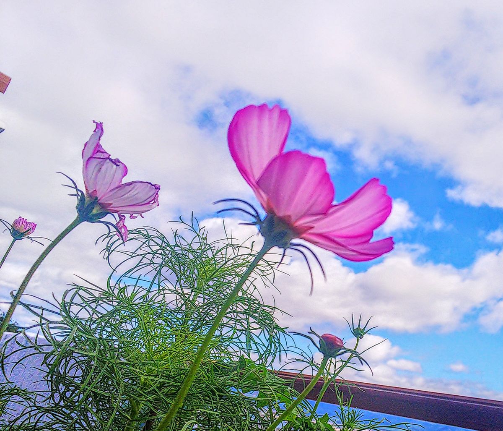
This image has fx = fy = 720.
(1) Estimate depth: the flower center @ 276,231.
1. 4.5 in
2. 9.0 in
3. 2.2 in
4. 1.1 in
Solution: 2
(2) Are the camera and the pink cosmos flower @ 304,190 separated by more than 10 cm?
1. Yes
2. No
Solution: 1
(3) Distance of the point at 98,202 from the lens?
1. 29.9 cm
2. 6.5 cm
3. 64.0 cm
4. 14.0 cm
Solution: 1
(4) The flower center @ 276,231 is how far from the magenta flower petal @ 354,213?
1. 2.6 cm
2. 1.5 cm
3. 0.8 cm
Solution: 1
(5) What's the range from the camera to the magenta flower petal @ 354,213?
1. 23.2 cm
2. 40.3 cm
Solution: 1
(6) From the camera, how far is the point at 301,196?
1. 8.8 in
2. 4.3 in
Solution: 1
